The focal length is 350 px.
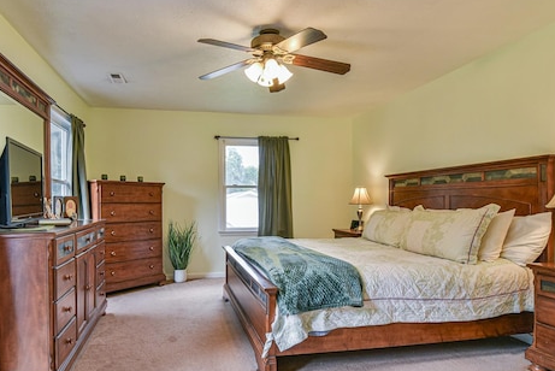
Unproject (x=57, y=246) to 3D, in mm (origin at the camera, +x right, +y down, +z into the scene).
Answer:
(-1346, 372, 2000)

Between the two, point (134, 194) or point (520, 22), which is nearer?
point (520, 22)

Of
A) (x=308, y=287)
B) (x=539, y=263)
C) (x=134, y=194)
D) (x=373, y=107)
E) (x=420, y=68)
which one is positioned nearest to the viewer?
(x=308, y=287)

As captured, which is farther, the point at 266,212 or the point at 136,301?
the point at 266,212

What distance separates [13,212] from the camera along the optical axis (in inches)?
84.7

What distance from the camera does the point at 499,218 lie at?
3.01m

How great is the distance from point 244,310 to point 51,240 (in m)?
1.64

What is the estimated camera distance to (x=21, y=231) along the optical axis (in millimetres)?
1923

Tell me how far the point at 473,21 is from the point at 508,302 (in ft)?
6.93

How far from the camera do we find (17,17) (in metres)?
2.40

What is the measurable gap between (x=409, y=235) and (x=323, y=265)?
1.32 metres

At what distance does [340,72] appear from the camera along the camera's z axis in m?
2.91

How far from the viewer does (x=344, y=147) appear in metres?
5.90

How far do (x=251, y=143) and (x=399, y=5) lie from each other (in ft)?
10.8

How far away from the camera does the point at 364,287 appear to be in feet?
7.96

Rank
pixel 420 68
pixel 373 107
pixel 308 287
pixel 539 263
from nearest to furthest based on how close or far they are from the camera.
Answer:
pixel 308 287 < pixel 539 263 < pixel 420 68 < pixel 373 107

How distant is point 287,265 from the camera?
243cm

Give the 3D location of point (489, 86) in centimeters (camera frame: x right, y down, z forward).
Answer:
(195, -92, 342)

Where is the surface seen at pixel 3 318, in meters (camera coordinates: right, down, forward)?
(-1.57, 0.76, 1.83)

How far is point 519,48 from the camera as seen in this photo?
3.14 metres

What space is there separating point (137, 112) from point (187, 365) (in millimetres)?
3809

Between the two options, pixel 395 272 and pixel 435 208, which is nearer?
pixel 395 272

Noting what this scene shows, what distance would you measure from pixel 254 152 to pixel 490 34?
3354 mm
